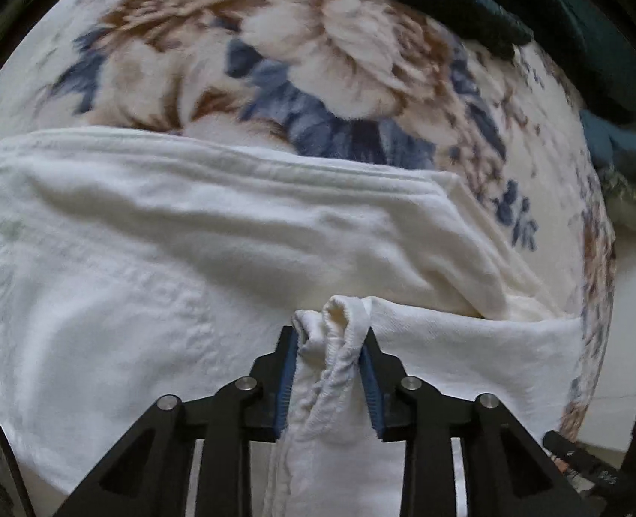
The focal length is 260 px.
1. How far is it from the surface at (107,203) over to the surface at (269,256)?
0.08 metres
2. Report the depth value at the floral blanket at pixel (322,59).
0.12 metres
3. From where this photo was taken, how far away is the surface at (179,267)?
0.10 metres
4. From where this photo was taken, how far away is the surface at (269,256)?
0.10 metres
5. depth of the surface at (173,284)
0.10 metres
